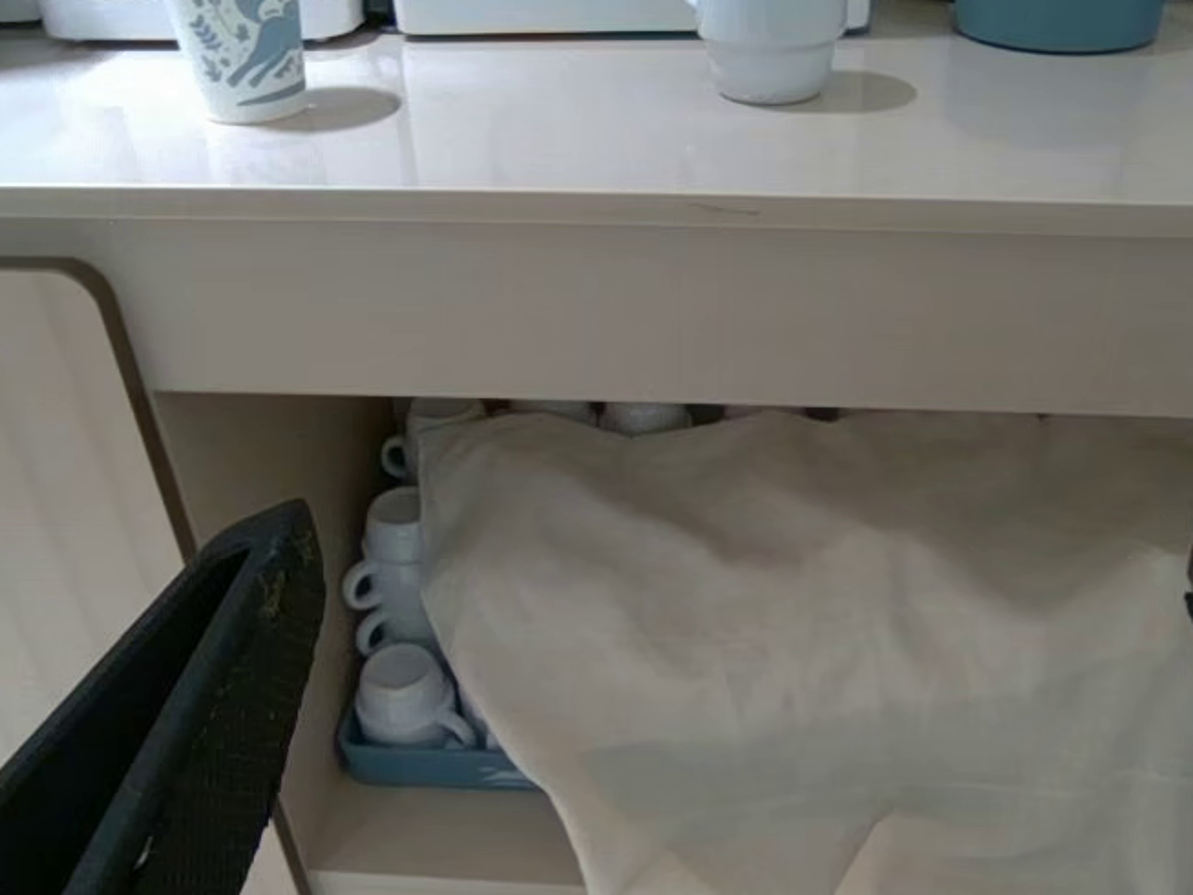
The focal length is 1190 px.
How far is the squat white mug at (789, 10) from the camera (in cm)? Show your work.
Real size ≈ 7.4 cm
Endpoints: (695, 10), (846, 10)
Size in the image = 846 − 695 = 151 px
Distance from the camera = focal length × real size / size in the image = 1190 × 7.4 / 151 = 58.3 cm
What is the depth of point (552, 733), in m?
0.82
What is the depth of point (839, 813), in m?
0.84
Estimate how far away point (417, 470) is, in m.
0.89
